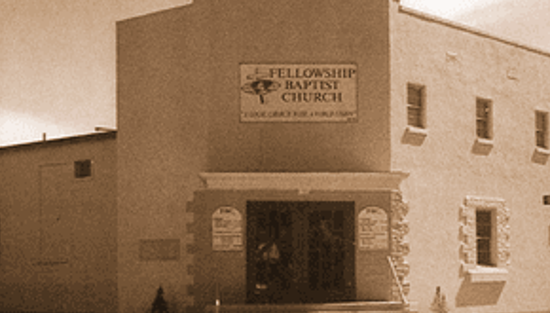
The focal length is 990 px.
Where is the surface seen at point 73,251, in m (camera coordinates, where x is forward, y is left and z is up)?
(26.46, 5.38, -2.53)

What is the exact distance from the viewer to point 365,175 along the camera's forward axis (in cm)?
2052

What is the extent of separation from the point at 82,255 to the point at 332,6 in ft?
32.5

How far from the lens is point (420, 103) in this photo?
905 inches

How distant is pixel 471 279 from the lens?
77.7ft

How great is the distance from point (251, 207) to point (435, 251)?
16.1 ft

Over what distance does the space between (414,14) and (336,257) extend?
20.0 feet

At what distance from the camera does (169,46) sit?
2247 centimetres

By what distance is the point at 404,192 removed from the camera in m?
22.2

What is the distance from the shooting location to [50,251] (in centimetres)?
2703

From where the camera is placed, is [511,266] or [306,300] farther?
[511,266]

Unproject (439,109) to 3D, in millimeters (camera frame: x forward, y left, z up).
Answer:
(23334, -3879, 1121)

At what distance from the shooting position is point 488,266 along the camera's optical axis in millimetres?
24615

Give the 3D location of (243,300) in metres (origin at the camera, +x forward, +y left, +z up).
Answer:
(20.42, 0.64, -2.97)

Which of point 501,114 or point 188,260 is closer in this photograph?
point 188,260

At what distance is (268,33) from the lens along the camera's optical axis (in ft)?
69.2

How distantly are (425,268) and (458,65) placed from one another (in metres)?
5.11

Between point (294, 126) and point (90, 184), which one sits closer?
point (294, 126)

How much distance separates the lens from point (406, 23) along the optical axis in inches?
888

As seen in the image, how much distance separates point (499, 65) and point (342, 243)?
770cm

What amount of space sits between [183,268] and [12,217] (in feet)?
27.7
